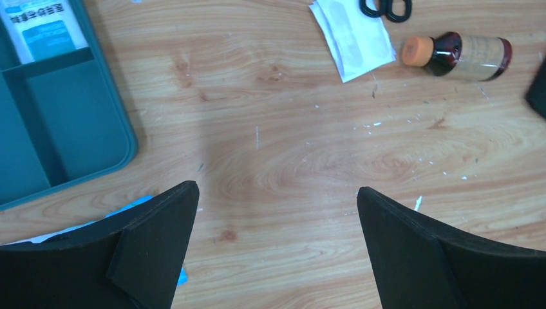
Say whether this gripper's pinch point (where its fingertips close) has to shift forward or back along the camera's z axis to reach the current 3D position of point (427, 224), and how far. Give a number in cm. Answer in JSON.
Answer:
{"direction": "back", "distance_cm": 5.7}

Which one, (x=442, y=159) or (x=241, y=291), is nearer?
(x=241, y=291)

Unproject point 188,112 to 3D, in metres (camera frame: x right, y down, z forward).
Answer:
(-0.088, -0.044, 0.274)

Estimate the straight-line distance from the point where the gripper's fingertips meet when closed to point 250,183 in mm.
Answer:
138

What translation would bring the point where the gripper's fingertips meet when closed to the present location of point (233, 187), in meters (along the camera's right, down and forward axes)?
(-0.044, 0.012, 0.133)

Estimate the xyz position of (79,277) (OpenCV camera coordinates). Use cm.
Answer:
(-4.5, 2.7, 6.2)

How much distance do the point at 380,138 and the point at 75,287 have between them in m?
0.294

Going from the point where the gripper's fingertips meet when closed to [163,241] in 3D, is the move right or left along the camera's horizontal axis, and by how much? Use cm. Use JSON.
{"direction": "left", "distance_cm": 4.3}

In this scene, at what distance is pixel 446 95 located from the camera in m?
0.315

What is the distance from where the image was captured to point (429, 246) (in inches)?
3.09

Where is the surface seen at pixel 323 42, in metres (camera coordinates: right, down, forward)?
(0.048, -0.121, 0.293)

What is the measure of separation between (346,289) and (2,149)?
0.361 meters

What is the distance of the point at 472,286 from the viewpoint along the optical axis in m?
0.061

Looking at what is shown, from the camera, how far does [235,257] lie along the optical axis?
0.932 feet

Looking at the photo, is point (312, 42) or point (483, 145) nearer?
point (312, 42)

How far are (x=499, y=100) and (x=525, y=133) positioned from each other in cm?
5.3

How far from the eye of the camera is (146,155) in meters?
0.269

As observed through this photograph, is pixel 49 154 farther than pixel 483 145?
No

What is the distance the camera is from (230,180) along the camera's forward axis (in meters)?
0.282

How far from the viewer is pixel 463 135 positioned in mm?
319

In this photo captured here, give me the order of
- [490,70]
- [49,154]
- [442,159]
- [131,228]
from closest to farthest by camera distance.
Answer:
[131,228] → [49,154] → [490,70] → [442,159]

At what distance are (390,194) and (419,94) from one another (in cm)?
11.7

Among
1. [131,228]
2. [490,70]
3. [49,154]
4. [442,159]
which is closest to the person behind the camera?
[131,228]

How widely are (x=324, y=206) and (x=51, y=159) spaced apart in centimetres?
26.4

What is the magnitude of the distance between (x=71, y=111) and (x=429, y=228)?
0.301 meters

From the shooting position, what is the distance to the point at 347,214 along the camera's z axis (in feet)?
0.987

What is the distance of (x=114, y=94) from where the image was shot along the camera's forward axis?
0.244m
